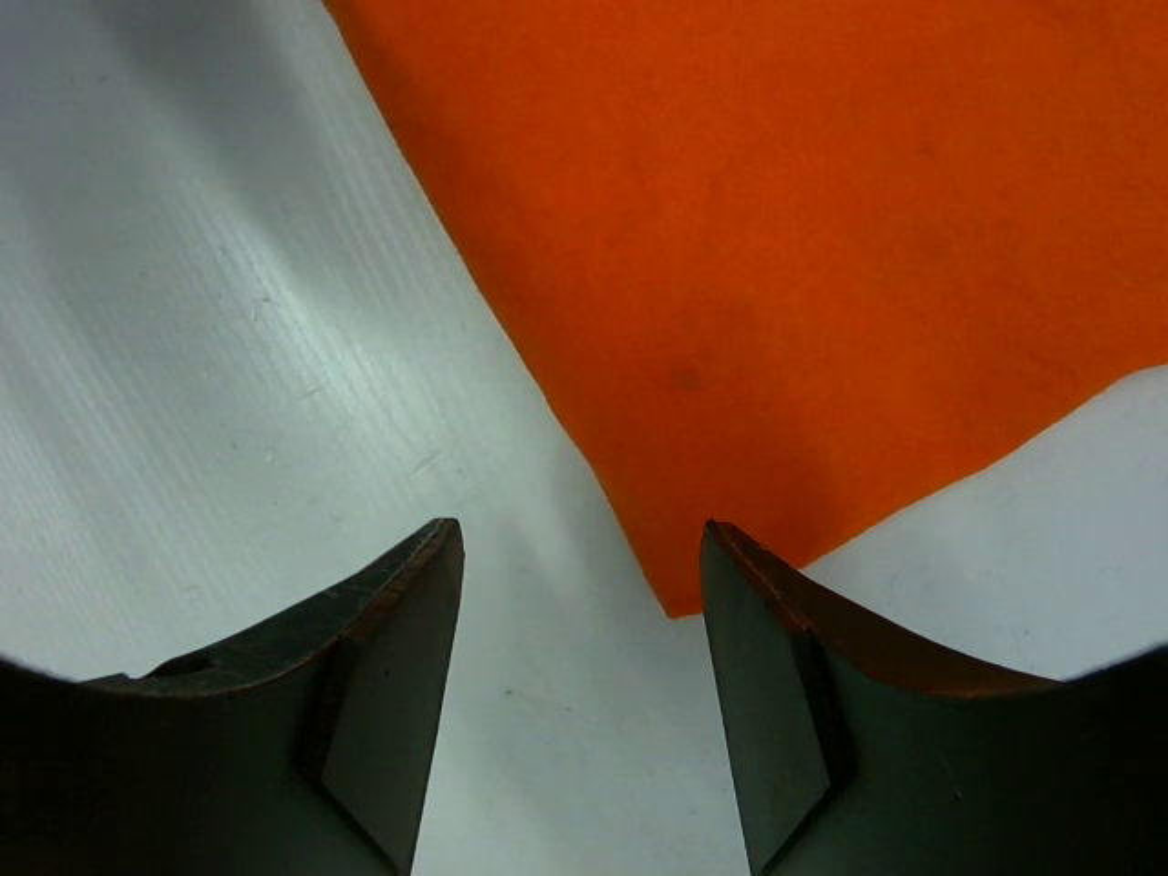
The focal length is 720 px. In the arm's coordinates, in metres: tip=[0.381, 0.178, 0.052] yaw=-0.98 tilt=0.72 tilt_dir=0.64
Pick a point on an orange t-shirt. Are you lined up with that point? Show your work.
Orange t-shirt: pixel (805, 254)
Where the gripper would land if lowered straight down: (588, 487)
Offset right in the picture ≈ 0.055 m
Offset up in the picture ≈ 0.061 m
Picture right, in the arm's axes = (cos(yaw), sin(yaw)) = (cos(-0.98), sin(-0.98)) = (0.557, -0.830)
Picture up, in the arm's axes = (-sin(yaw), cos(yaw)) = (0.830, 0.557)
Move = offset right × picture right + offset up × picture up = 0.055 × (0.557, -0.830) + 0.061 × (0.830, 0.557) = (0.081, -0.012) m
Goal = tip + move = (0.381, 0.178) + (0.081, -0.012) = (0.462, 0.166) m
Distance to move = √(0.081² + (-0.012)²) = 0.082 m
Lined up (within 0.02 m)? 0.082 ≥ 0.02, so no
